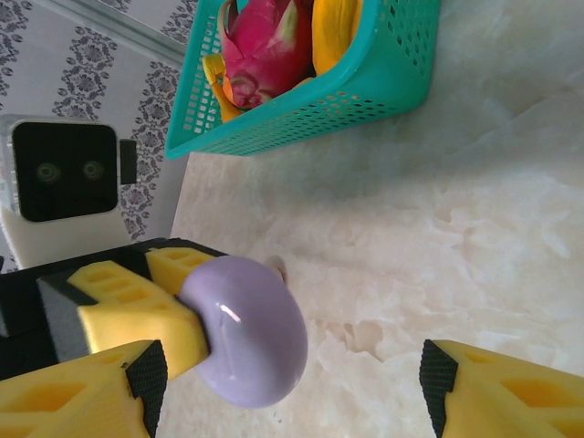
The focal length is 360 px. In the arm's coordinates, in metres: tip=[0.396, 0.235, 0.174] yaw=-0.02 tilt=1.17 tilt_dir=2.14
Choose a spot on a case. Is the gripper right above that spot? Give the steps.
Case: at (251, 333)
Where the gripper would land: (541, 367)
Error right in the picture ≈ -0.010 m
Error up in the picture ≈ 0.007 m
Picture right, in the arm's axes = (cos(yaw), sin(yaw)) = (cos(-0.02), sin(-0.02)) = (1.000, -0.020)
Picture up, in the arm's axes = (-sin(yaw), cos(yaw)) = (0.020, 1.000)
Move = error right · picture right + error up · picture up = -0.010 · (1.000, -0.020) + 0.007 · (0.020, 1.000) = (-0.010, 0.007) m
New position = tip + move = (0.396, 0.235) + (-0.010, 0.007) = (0.386, 0.242) m
Length of the move = √((-0.010)² + 0.007²) = 0.012 m
Lined up (within 0.02 m)? 0.012 < 0.02, so yes
